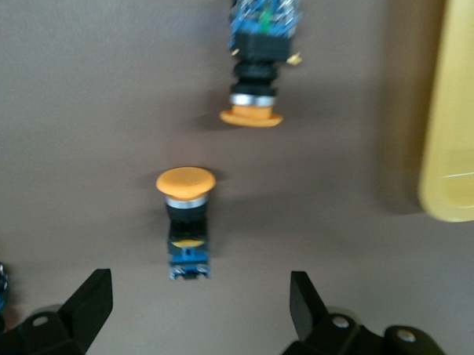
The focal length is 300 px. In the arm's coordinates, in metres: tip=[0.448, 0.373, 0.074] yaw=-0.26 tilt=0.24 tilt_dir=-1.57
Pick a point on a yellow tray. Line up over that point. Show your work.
Yellow tray: pixel (448, 190)
Going straight down, the gripper lands at: (203, 233)
Error right in the image ≈ 0.185 m
Error up in the image ≈ 0.016 m
Image right, in the arm's axes = (cos(yaw), sin(yaw)) = (cos(-0.26), sin(-0.26)) = (0.966, -0.257)
Image up, in the arm's axes = (-sin(yaw), cos(yaw)) = (0.257, 0.966)
Move = error right × image right + error up × image up = 0.185 × (0.966, -0.257) + 0.016 × (0.257, 0.966) = (0.183, -0.032) m
Goal = tip + move = (0.448, 0.373) + (0.183, -0.032) = (0.631, 0.341) m
Length of the move = √(0.183² + (-0.032)²) = 0.186 m
Lined up before moving (within 0.02 m)? 0.186 ≥ 0.02, so no
